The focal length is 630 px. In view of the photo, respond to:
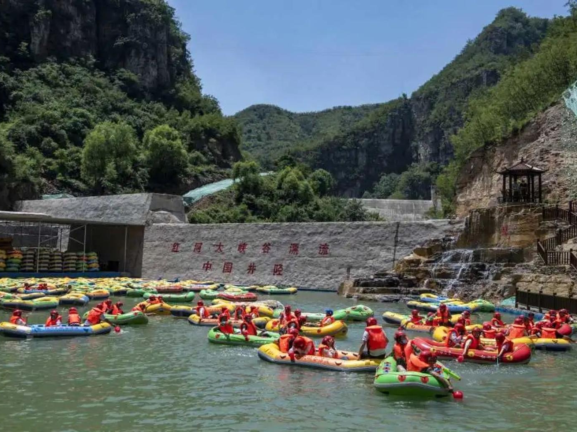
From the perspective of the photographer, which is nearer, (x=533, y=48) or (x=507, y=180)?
(x=507, y=180)

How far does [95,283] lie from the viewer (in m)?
31.2

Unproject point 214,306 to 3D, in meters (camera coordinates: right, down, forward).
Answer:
(-2.53, 3.12, 21.60)

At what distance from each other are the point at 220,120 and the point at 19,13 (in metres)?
25.8

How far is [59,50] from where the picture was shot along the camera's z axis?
7462 centimetres

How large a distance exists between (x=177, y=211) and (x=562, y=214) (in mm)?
22876

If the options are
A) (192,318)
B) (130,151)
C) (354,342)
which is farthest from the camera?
(130,151)

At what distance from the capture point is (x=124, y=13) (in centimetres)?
7888

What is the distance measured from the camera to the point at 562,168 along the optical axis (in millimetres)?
33331

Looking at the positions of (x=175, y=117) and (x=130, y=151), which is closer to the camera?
(x=130, y=151)

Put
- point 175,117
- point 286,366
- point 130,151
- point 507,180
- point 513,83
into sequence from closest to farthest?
point 286,366 → point 507,180 → point 513,83 → point 130,151 → point 175,117

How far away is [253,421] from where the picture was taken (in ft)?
30.9

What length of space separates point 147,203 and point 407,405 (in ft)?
97.8

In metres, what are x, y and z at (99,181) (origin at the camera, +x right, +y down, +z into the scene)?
(-17.35, -3.22, 57.80)

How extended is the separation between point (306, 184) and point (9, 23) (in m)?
40.7

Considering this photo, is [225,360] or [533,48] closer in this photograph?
[225,360]

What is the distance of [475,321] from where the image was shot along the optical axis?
20.9 m

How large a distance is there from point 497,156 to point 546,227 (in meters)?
12.4

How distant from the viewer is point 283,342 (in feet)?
46.7

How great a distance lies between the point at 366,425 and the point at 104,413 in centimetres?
398

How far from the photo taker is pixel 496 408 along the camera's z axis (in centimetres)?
1052

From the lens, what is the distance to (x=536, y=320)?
20488 millimetres

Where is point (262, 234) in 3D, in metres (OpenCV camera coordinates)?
(-1.42, 1.03, 34.58)
